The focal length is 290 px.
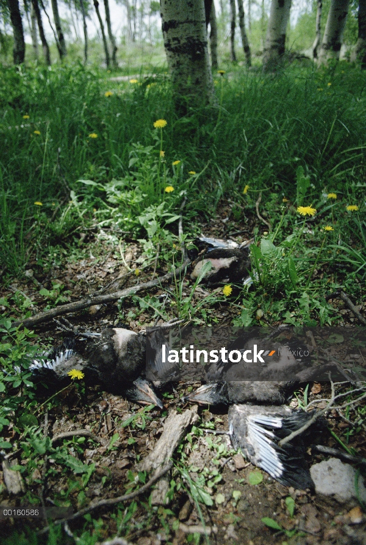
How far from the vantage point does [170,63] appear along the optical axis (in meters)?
3.04

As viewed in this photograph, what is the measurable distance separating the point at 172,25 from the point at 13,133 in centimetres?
191

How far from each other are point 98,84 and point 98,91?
0.46 meters

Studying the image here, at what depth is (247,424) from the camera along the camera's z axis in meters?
1.29

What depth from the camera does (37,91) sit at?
3.80 metres

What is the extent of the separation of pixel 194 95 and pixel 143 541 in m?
3.47

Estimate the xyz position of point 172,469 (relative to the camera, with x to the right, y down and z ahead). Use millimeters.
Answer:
(-41, 798, 1177)

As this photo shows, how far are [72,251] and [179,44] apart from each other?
2.33 m

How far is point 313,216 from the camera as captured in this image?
2260 mm

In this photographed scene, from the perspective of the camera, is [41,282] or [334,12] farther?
[334,12]

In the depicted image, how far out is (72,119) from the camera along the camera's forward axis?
10.3 feet

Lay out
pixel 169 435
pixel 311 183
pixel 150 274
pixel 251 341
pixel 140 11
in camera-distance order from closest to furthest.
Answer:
pixel 169 435, pixel 251 341, pixel 150 274, pixel 311 183, pixel 140 11

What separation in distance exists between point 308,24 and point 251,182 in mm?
23491

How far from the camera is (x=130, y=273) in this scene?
2.09 metres

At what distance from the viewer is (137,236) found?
2371 millimetres

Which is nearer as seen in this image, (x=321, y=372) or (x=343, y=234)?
(x=321, y=372)

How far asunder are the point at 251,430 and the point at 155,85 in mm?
3536

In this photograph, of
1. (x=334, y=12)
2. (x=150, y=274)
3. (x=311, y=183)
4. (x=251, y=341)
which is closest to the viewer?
(x=251, y=341)

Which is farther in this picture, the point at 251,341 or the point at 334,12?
the point at 334,12

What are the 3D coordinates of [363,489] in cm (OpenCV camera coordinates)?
(66, 79, 106)

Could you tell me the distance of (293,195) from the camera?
2518mm

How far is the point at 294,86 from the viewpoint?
3334mm

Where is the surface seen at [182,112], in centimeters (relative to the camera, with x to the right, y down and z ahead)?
(-1, -173, 314)
